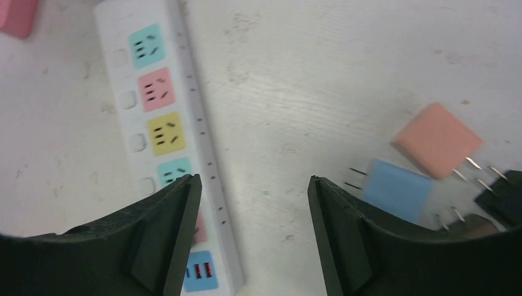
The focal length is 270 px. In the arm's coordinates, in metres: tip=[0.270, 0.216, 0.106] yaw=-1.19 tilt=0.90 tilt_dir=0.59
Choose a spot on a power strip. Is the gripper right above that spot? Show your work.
Power strip: at (149, 61)
Going straight down, the gripper lands at: (282, 167)
Offset right in the picture ≈ -0.120 m
Offset up in the picture ≈ 0.096 m
Picture right, in the arm's axes = (cos(yaw), sin(yaw)) = (cos(-1.19), sin(-1.19)) = (0.372, -0.928)
Picture up, in the arm's axes = (-sin(yaw), cos(yaw)) = (0.928, 0.372)
Move = offset right × picture right + offset up × picture up = -0.120 × (0.372, -0.928) + 0.096 × (0.928, 0.372) = (0.044, 0.147) m
Goal = tip + move = (0.270, 0.216) + (0.044, 0.147) = (0.314, 0.363) m
Length of the move = √(0.044² + 0.147²) = 0.153 m
Lined up (within 0.02 m)? 0.153 ≥ 0.02, so no
